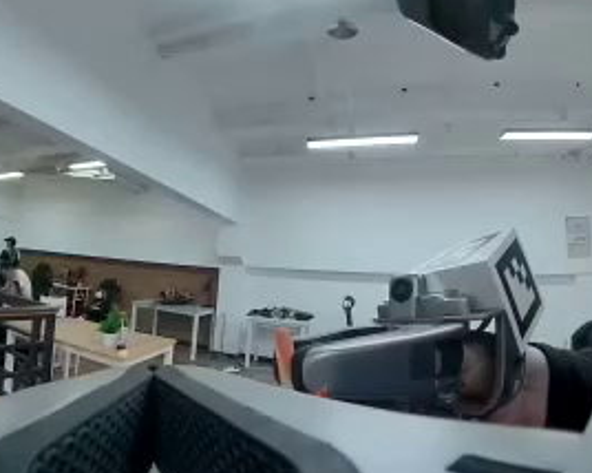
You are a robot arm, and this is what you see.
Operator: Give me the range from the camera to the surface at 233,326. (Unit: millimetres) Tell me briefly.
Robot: Relative to the camera, the surface at 233,326 sits at a depth of 4915 mm.
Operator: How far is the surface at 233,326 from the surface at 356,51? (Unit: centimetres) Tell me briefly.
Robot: As the crow flies, the surface at 233,326 to the surface at 356,51 is 388.5 cm.
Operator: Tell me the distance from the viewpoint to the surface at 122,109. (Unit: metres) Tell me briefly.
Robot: Relative to the camera, the surface at 122,109 sits at a depth of 2.200 m.
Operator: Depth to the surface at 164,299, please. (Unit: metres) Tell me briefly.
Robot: Seen from the camera, the surface at 164,299 lies at a depth of 4.903 m.
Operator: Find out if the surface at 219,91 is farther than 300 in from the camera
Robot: no
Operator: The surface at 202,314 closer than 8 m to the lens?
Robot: yes
